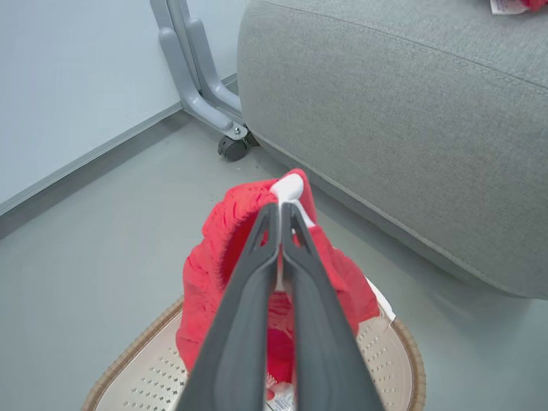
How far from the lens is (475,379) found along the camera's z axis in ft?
1.227

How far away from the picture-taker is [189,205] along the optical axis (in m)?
0.567

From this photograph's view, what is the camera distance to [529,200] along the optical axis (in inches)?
9.81

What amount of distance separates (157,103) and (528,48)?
0.631m

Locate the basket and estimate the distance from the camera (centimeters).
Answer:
(396, 353), 28.0 centimeters

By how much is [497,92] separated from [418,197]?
13.3 centimetres

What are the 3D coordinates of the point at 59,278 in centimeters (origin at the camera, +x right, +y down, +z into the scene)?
(-38.2, 13.1, 48.7)

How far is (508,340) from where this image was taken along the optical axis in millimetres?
398

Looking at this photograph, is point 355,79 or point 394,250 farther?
point 394,250

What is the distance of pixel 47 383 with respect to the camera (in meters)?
0.392

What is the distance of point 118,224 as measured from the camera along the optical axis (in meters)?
0.549

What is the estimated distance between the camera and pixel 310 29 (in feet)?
1.078

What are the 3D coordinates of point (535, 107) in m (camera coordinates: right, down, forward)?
(0.218, -0.082, 0.223)

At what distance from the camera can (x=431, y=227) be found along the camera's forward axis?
1.135 feet

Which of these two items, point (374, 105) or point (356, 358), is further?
point (374, 105)

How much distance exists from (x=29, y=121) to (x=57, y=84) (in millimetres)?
81

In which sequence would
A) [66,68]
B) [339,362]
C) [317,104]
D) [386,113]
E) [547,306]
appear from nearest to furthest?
1. [339,362]
2. [386,113]
3. [317,104]
4. [547,306]
5. [66,68]

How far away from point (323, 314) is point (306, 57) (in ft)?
1.138
